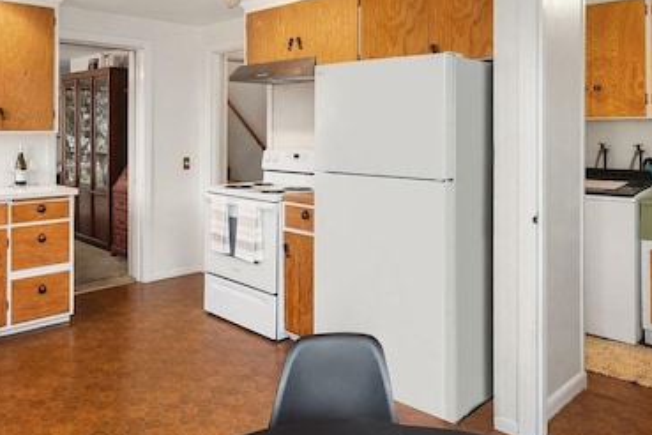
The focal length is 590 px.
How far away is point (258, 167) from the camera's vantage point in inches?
278

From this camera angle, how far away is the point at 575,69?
3075 millimetres

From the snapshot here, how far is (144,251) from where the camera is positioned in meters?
5.29

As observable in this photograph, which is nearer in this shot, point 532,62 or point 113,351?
point 532,62

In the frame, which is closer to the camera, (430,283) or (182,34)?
(430,283)

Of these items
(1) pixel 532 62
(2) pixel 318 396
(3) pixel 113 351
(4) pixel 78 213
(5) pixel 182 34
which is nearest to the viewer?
(2) pixel 318 396

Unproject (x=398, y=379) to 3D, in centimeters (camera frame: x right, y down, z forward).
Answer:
(35, 80, 302)

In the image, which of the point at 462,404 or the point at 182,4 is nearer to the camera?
the point at 462,404

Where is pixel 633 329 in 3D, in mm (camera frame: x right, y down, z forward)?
(1954, 716, 4022)

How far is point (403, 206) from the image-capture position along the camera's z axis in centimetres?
290

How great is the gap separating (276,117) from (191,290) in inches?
65.4

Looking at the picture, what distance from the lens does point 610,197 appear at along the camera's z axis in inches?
158

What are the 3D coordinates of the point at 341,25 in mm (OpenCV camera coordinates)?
(95, -1252, 3858)

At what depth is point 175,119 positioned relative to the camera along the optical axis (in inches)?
213

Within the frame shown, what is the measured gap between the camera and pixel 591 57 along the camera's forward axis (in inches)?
171

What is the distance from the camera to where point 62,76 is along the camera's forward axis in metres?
7.17

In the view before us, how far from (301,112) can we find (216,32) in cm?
140

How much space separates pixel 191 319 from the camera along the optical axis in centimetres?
432

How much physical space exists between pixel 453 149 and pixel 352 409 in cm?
149

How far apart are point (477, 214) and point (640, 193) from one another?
1687 mm

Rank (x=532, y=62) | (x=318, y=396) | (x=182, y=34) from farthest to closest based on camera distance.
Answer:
(x=182, y=34)
(x=532, y=62)
(x=318, y=396)

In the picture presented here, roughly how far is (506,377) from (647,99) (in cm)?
237

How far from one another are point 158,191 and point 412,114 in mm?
3150
